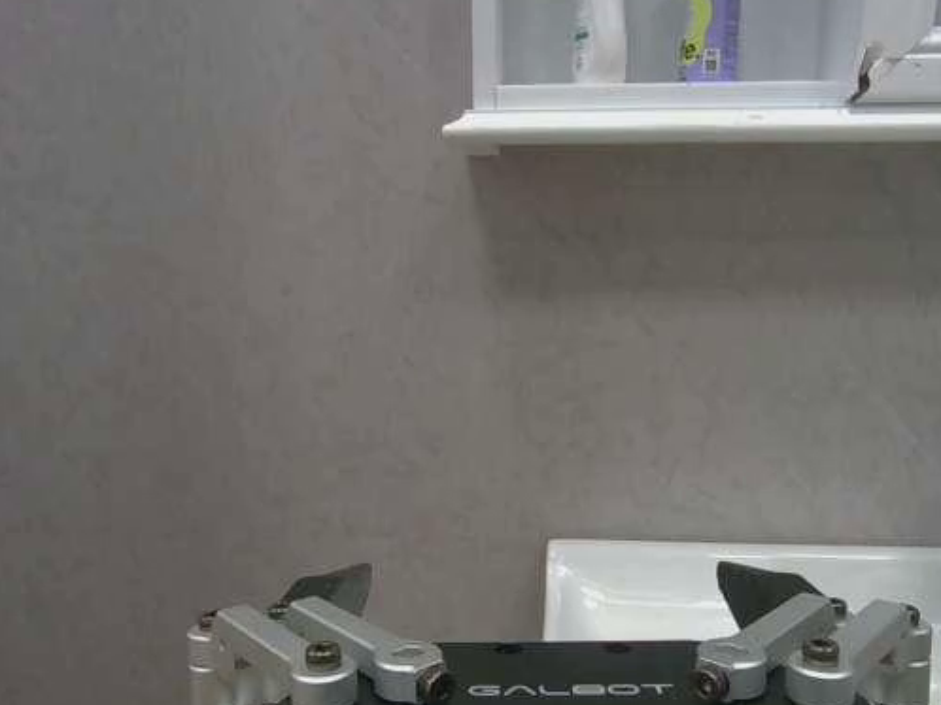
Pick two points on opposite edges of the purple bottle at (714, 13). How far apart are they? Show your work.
Physical size ~ 3.8 cm
Edges: (688, 12), (739, 14)
Apparent size = sqrt((739 - 688)**2 + (14 - 12)**2) = 51 px
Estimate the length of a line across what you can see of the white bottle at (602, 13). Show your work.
Physical size ~ 3.6 cm
Edges: (577, 13), (624, 13)
Apparent size = 624 - 577 = 47 px
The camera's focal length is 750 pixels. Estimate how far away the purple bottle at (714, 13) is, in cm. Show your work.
Depth = focal length * physical size / apparent size = 750 * 3.8 / 51 = 55.9 cm
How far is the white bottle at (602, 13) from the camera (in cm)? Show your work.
Depth = focal length * physical size / apparent size = 750 * 3.6 / 47 = 57.4 cm
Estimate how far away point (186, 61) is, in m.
0.668
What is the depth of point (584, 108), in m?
0.559
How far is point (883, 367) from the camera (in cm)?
68.1
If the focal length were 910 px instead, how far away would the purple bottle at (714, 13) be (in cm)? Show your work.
Depth = focal length * physical size / apparent size = 910 * 3.8 / 51 = 67.8 cm
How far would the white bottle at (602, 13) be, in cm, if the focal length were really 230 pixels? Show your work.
Depth = focal length * physical size / apparent size = 230 * 3.6 / 47 = 17.6 cm
